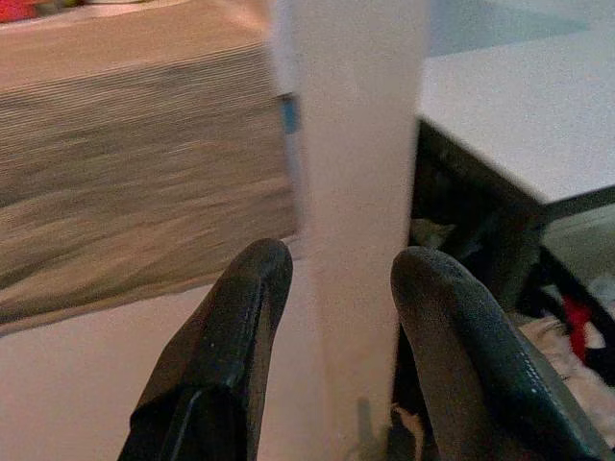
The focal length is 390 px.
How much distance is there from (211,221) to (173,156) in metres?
0.06

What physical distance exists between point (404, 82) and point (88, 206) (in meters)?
0.23

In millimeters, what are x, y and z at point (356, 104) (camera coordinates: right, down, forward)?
(31, -87, 270)

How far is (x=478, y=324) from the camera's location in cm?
6.5

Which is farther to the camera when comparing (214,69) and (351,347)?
(351,347)

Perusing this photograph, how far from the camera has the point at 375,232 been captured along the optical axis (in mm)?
361

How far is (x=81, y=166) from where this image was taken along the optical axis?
9.24 inches

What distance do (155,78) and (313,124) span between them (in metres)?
0.10

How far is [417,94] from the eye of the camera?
28.1 cm

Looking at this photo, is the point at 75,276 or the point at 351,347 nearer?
the point at 75,276

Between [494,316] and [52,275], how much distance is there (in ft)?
1.02

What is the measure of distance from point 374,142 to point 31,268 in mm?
265

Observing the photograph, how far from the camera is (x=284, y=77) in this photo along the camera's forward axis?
0.24 m

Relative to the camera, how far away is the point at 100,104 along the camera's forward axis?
21.6 cm

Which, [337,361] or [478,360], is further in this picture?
[337,361]

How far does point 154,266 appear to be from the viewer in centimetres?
30.8

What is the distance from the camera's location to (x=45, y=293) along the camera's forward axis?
0.959ft

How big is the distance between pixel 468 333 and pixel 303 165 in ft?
0.77

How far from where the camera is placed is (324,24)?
0.23 meters

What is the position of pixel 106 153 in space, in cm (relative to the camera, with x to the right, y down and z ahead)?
(-12.5, -4.6, 23.4)

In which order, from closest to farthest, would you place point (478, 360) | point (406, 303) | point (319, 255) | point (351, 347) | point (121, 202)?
point (478, 360), point (406, 303), point (121, 202), point (319, 255), point (351, 347)

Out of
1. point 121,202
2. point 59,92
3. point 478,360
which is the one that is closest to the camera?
point 478,360

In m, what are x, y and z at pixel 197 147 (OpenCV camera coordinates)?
(-0.073, -0.052, 0.250)
